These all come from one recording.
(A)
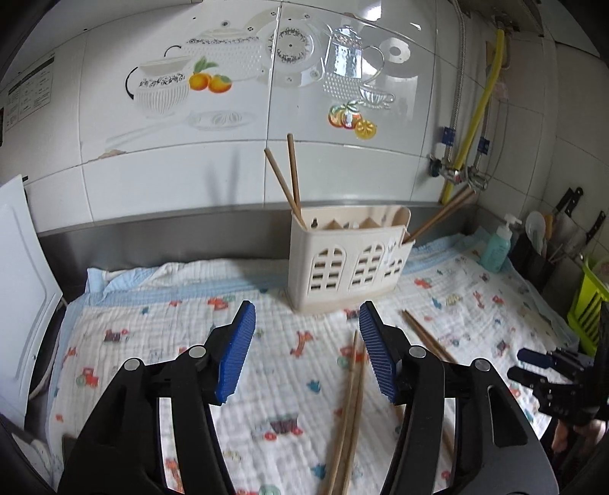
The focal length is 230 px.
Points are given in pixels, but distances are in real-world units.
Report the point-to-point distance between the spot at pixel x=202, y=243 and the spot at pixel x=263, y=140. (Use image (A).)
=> around 19.7 cm
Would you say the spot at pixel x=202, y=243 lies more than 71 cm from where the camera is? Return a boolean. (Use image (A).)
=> false
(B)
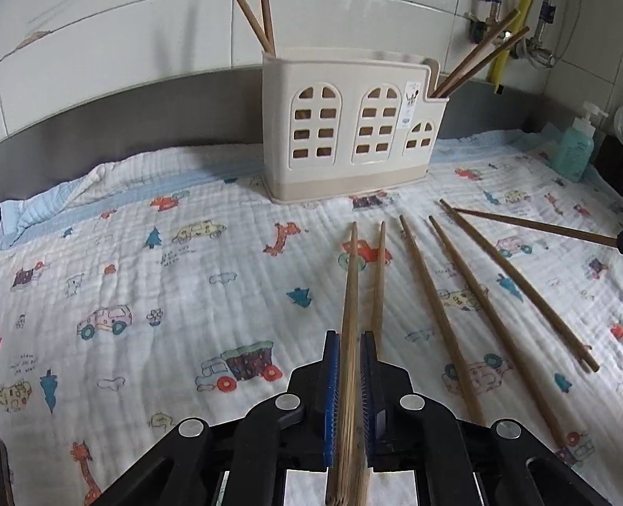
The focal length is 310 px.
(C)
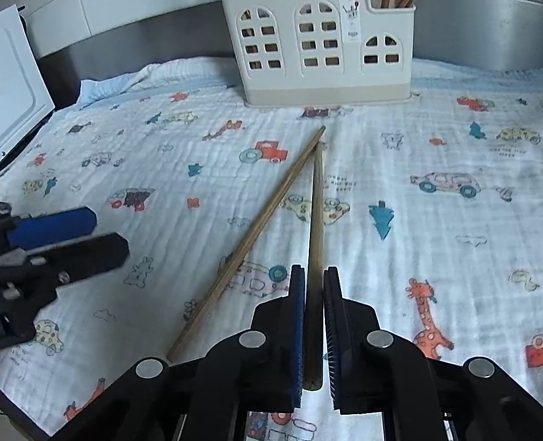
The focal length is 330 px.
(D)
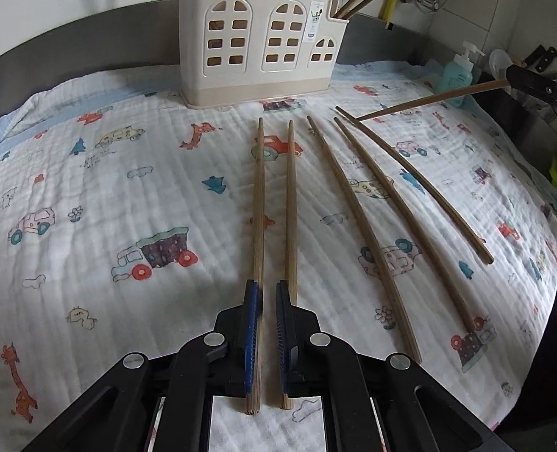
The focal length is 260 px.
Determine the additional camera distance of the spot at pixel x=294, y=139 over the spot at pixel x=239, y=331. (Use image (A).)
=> around 26.4 cm
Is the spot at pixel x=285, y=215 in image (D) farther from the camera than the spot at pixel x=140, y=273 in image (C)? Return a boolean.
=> false
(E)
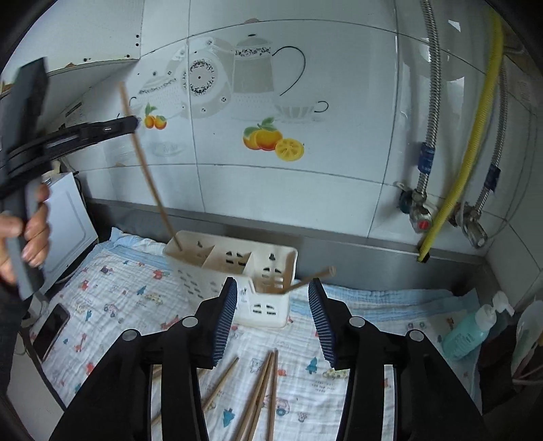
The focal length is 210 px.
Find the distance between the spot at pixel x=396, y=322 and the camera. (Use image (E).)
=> around 32.3 cm
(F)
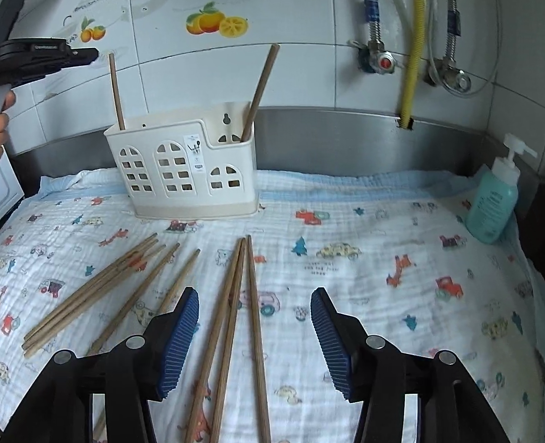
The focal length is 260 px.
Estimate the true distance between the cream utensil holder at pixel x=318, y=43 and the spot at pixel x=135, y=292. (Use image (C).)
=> around 27.6 cm
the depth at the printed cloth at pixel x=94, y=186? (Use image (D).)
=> around 16.4 cm
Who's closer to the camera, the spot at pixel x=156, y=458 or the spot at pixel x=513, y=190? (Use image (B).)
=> the spot at pixel x=156, y=458
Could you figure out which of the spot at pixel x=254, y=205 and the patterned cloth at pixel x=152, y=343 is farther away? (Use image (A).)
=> the spot at pixel x=254, y=205
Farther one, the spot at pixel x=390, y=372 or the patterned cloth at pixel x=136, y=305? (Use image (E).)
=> the patterned cloth at pixel x=136, y=305
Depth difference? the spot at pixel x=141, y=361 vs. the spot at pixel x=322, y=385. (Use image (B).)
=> around 9.5 cm
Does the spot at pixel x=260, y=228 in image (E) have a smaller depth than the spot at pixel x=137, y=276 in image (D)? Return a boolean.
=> false
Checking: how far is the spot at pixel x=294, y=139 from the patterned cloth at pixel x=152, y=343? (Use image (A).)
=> around 37.6 cm
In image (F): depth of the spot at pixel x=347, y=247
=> around 29.6 cm
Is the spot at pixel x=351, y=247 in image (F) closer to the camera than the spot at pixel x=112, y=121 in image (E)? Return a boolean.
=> false
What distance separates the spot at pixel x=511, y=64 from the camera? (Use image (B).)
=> around 43.4 cm
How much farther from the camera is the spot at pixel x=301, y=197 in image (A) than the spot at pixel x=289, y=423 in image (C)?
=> 27.2 cm
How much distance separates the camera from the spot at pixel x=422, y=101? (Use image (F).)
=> around 36.0 cm
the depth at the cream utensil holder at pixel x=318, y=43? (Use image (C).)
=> around 29.0 cm
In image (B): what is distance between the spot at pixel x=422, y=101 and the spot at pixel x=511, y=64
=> around 38.0 cm
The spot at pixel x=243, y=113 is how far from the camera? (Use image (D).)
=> around 24.8 cm
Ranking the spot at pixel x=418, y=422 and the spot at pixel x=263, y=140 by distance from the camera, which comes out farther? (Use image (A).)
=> the spot at pixel x=263, y=140
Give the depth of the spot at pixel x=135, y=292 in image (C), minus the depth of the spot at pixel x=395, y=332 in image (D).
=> 8.2 cm
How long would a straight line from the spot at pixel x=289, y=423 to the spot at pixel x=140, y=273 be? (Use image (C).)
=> around 14.7 cm
